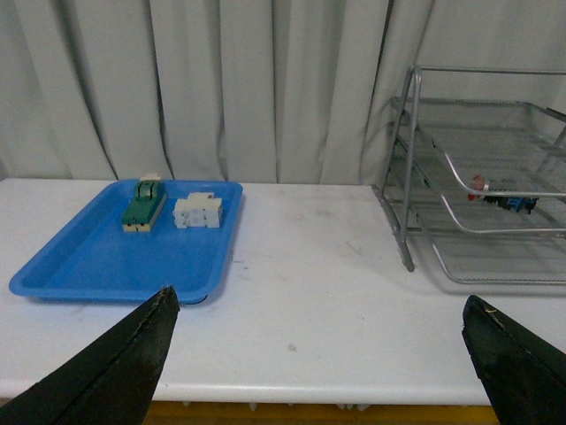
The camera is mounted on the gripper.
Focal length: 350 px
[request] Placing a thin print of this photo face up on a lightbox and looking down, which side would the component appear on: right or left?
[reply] left
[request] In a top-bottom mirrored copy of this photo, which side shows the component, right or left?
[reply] left
